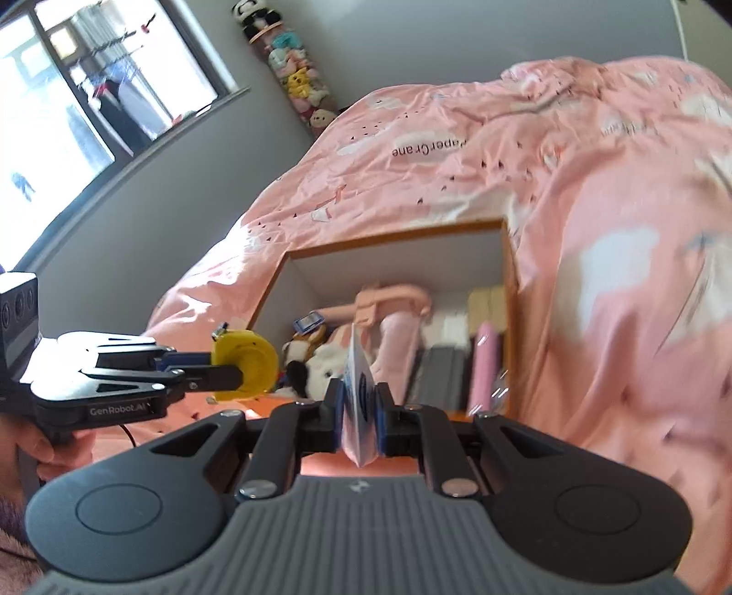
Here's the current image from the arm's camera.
Assess if the spot at pixel (321, 303) is at a larger distance from the camera than the spot at pixel (619, 441).
Yes.

Camera distance of the spot at pixel (115, 315) (centimeters)?
127.7

The spot at pixel (326, 263) or the spot at pixel (393, 72): which one is farther away from the camera?
spot at pixel (393, 72)

Depth of the spot at pixel (427, 503) from the viewer (centimeters)?
5.1

How far would I have to move to get from the spot at pixel (619, 441) to the spot at pixel (427, 503) in a straight line (centimeters)?
24.6

Please report the distance between the lens and the spot at pixel (114, 321). Use centimeters.
127.5

In the actual world, the spot at pixel (321, 303) is how far from the spot at pixel (326, 263) (centimeters)?
9.1

